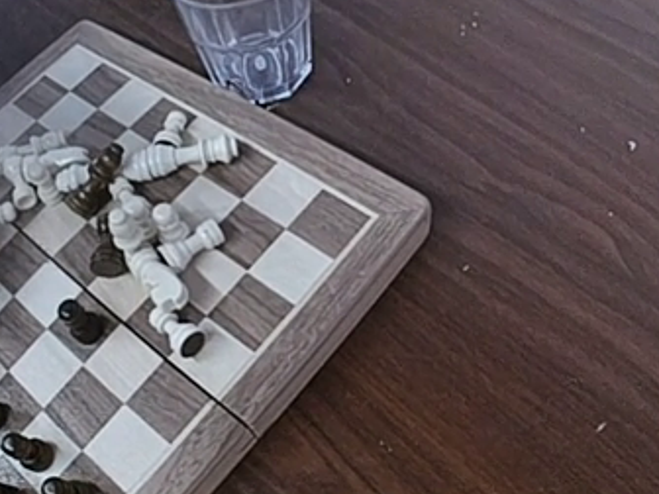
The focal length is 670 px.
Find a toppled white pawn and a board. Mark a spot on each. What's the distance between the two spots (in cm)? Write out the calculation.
Toppled white pawn: pixel (208, 236), depth ~ 32.5 cm
Board: pixel (148, 422), depth ~ 28.9 cm
Difference in the image plane ~ 8.7 cm
Depth difference = 32.5 - 28.9 = 3.6 cm
Straight-line distance = sqrt(difference in the image plane**2 + depth difference**2) = sqrt(8.7**2 + 3.6**2) = 9.4 cm
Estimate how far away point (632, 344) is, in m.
0.292
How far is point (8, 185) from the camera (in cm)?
38.2
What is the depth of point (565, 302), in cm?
31.1
